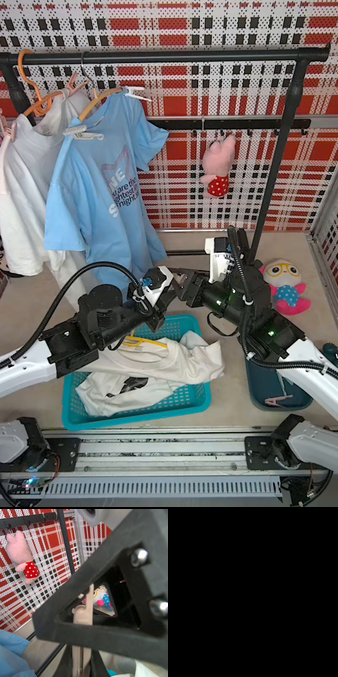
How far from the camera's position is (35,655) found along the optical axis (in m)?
0.403

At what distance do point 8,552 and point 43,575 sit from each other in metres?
0.249

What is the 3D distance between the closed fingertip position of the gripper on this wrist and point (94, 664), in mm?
33

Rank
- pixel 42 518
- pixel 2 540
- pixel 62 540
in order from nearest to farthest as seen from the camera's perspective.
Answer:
pixel 2 540 → pixel 42 518 → pixel 62 540

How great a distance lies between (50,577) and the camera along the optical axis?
2.125 feet

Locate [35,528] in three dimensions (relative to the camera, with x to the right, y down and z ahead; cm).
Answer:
(-25.4, -31.7, 47.9)

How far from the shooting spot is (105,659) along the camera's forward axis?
356mm

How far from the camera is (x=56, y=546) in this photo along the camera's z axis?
606 mm

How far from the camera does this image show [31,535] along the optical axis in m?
0.475

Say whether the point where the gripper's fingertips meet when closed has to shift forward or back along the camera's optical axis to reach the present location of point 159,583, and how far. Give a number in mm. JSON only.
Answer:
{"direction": "back", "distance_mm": 58}

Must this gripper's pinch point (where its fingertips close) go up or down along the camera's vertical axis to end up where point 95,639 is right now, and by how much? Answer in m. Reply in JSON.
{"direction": "up", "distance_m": 0.029}

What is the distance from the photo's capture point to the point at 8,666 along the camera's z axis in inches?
10.57

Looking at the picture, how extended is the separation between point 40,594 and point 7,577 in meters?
0.214

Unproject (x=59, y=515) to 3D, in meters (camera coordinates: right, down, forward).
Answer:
(-0.083, -0.248, 0.317)

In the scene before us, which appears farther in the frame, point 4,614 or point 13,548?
point 4,614

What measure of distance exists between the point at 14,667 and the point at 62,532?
451 mm

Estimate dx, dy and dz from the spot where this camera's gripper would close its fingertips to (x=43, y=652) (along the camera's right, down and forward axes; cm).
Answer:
(-17.4, 19.3, 31.2)

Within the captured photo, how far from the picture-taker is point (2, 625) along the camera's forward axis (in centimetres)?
50.6

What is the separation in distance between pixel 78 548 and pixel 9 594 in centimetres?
55.1

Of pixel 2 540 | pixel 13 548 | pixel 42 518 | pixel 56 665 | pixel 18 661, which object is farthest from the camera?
pixel 42 518

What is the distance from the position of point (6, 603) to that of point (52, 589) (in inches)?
11.00

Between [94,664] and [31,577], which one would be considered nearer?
[94,664]

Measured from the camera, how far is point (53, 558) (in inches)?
24.38

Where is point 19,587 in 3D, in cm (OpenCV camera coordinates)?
(-36.1, -3.2, 51.2)

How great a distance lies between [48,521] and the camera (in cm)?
51.8

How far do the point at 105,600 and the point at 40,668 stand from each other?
38.7 cm

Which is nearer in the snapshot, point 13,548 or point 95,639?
point 95,639
